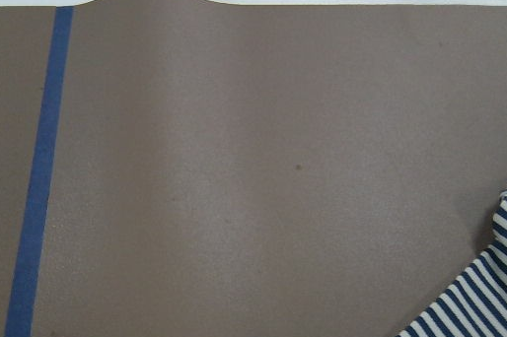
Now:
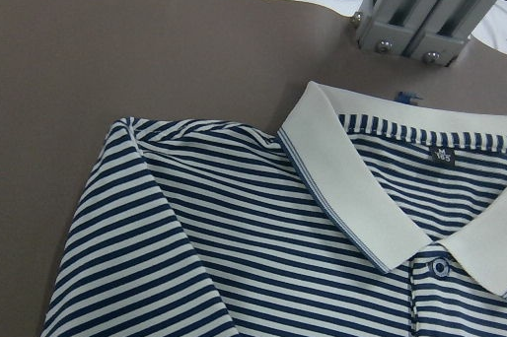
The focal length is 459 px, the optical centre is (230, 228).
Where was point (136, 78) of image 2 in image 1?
[493, 115]
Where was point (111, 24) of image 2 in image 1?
[431, 63]
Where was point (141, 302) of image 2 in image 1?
out of view
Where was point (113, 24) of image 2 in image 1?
[433, 62]
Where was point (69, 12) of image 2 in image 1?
[383, 60]
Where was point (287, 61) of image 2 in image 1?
out of view
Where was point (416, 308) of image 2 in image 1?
out of view
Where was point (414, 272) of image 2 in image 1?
out of view
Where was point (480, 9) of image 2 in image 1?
out of view
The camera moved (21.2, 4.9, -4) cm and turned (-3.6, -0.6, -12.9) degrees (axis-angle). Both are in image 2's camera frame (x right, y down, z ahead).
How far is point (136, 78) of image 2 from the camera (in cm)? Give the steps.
In image 1: (493, 115)
Lens distortion: small
Without the rotation = (493, 115) rotated by (3.6, 0.6, 12.9) degrees = (525, 147)
Shift in x = 525 − 136 = 389 px
Pixels from centre = 525 − 230 = 295 px
Depth = (focal length × move right − pixels from centre × move ahead) ÷ shift = (459 × 21.2 − 295 × (-4)) ÷ 389 = (9730.8 − (-1180)) ÷ 389 = 10910.8 ÷ 389 = 28.0 cm
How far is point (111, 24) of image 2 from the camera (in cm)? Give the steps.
In image 1: (431, 63)
Lens distortion: small
Without the rotation = (431, 63) rotated by (3.6, 0.6, 12.9) degrees = (477, 80)
Shift in x = 477 − 111 = 366 px
Pixels from centre = 477 − 230 = 247 px
Depth = (focal length × move right − pixels from centre × move ahead) ÷ shift = (459 × 21.2 − 247 × (-4)) ÷ 366 = (9730.8 − (-988)) ÷ 366 = 10718.8 ÷ 366 = 29.3 cm
